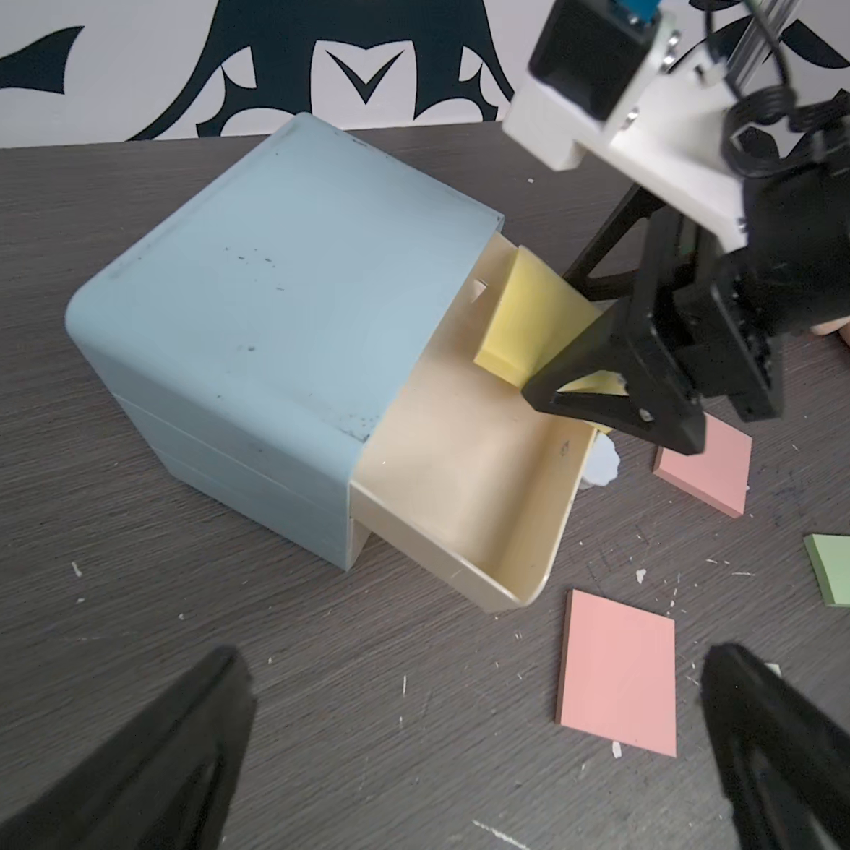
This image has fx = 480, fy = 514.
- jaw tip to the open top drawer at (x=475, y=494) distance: 7 in
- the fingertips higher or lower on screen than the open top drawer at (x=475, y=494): lower
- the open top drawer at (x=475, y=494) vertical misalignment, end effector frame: 3 in down
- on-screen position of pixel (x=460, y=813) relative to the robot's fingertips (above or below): below
